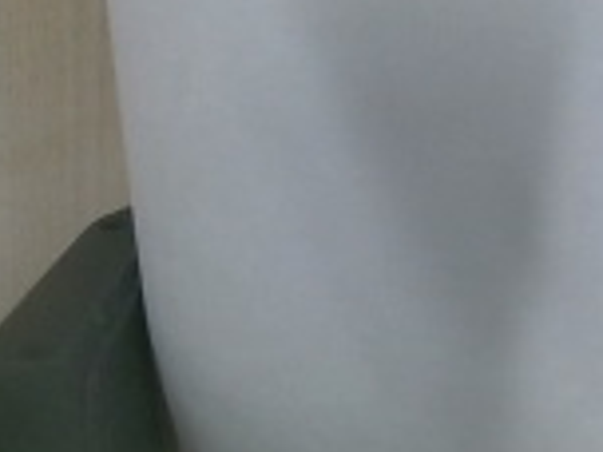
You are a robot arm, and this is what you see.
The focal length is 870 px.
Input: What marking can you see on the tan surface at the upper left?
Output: faint grain-like streaks
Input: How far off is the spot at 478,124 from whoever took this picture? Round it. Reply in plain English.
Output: It's about 4 cm away.
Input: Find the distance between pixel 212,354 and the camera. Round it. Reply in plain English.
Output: Around 6 cm.
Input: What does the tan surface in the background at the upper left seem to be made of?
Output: It seems to be made of wood or a wood-look material.
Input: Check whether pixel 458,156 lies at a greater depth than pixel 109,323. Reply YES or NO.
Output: NO.
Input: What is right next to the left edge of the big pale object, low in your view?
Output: a dark gripper finger
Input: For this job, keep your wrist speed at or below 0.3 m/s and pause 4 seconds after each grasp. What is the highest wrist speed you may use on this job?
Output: 0.3 m/s
